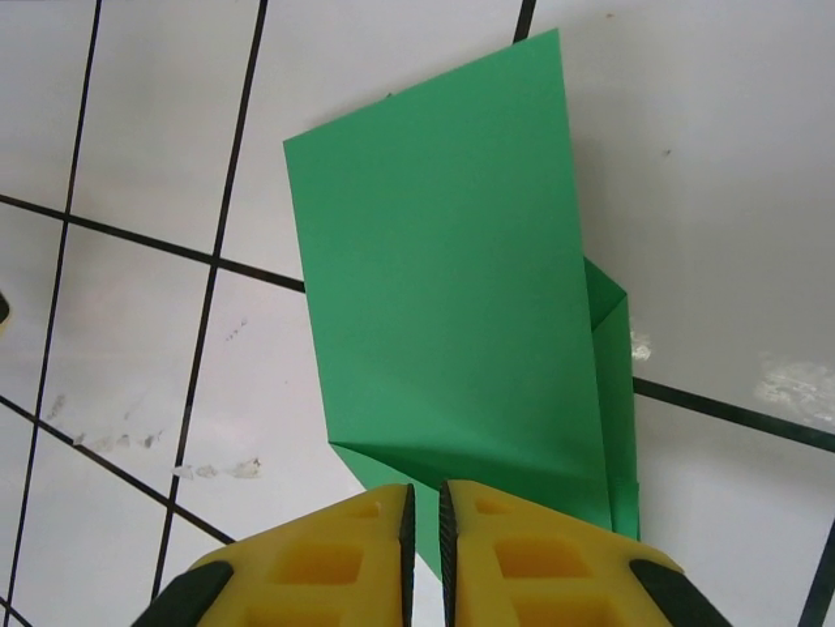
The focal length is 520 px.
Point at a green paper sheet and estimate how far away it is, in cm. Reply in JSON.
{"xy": [462, 359], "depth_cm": 12.8}
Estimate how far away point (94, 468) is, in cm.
23.0
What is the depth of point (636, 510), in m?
0.12
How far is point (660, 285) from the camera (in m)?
0.13
